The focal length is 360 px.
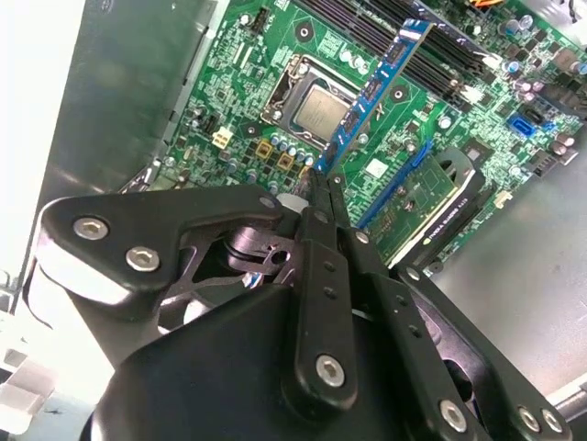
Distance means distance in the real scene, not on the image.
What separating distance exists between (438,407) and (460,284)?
0.782 ft

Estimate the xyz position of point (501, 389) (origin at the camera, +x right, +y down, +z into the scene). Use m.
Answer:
(0.051, 0.042, 0.088)

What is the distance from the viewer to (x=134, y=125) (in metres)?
0.207

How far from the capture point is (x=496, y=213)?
0.928ft

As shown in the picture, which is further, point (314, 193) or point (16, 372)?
point (16, 372)

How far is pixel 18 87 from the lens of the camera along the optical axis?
120mm

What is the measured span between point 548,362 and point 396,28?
20.5 centimetres

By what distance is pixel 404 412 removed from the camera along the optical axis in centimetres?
7.1

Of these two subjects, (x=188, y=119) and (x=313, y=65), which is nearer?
(x=313, y=65)

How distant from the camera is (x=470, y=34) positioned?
0.221 meters

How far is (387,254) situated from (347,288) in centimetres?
14.9

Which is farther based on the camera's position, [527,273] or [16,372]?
[16,372]

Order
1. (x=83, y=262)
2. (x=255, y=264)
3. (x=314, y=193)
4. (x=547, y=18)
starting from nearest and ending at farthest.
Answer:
(x=83, y=262) < (x=255, y=264) < (x=314, y=193) < (x=547, y=18)

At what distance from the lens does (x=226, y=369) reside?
6.4cm

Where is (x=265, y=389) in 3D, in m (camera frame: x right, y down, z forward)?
(-0.005, 0.031, 0.065)

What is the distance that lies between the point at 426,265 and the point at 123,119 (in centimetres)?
24.6

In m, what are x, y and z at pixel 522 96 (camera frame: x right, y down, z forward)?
(0.150, -0.078, 0.234)

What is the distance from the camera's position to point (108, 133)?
0.177 metres

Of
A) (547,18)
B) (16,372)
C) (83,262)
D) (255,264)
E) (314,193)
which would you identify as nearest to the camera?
(83,262)

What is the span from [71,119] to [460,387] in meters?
0.157

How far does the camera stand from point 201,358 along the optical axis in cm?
6.4

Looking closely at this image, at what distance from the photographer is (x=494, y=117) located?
0.813ft

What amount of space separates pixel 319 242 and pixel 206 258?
0.115ft
